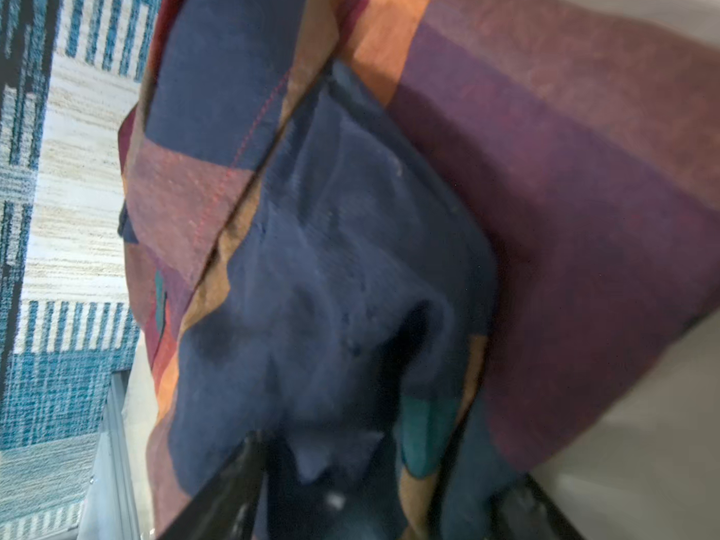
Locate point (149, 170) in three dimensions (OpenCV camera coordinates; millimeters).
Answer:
(-75, -33, 125)

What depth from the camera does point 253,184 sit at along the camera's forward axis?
0.108 m

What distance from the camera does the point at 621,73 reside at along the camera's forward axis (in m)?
0.064

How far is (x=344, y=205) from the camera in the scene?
84 millimetres

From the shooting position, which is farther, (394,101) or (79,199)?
(79,199)

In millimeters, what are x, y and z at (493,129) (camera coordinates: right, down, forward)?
(31, -30, 77)

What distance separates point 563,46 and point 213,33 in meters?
0.096

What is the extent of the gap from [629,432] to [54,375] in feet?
1.964

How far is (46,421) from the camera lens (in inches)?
19.00

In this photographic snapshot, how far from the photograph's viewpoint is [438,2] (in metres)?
0.085

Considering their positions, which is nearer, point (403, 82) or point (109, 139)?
point (403, 82)

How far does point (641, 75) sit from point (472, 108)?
0.032 metres

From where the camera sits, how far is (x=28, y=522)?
53.4 cm

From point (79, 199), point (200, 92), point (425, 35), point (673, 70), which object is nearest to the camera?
point (673, 70)

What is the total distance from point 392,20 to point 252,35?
41mm

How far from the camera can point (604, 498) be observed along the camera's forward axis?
0.077 meters

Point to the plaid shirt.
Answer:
(577, 192)

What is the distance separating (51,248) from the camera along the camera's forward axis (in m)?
0.394
